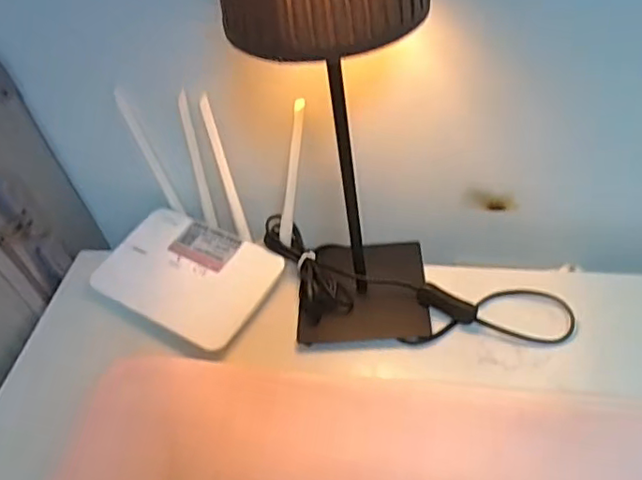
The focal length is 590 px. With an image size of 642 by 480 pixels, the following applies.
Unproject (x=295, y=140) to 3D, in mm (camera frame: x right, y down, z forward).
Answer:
(-24, -94, 556)

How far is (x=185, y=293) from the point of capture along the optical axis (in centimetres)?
62.4

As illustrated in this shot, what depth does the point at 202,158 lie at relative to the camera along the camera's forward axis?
62.5 centimetres

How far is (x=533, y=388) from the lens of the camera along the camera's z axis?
0.522 metres

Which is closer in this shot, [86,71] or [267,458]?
[267,458]

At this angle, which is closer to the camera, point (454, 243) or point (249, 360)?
point (249, 360)

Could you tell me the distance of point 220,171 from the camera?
0.615 meters

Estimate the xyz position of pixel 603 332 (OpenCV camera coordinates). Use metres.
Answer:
(0.262, 0.086, 0.549)

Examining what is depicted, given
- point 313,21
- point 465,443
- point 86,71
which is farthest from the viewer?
point 86,71

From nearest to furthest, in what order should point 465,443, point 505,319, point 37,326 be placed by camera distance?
point 465,443, point 505,319, point 37,326

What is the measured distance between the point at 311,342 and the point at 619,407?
0.278 meters

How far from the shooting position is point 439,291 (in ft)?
1.934

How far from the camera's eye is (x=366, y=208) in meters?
0.603

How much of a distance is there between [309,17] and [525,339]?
0.369 metres

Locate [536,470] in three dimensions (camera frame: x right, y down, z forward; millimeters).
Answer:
(170, 181, 472)

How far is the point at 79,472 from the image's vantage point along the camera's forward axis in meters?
0.503

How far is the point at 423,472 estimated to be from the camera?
18.84 inches

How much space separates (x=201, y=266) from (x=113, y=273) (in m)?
0.105

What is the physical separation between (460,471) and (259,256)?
0.944ft

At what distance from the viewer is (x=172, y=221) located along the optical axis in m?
0.690

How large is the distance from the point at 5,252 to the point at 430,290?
43.2 cm

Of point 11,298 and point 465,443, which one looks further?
point 11,298

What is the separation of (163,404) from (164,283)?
0.143 metres
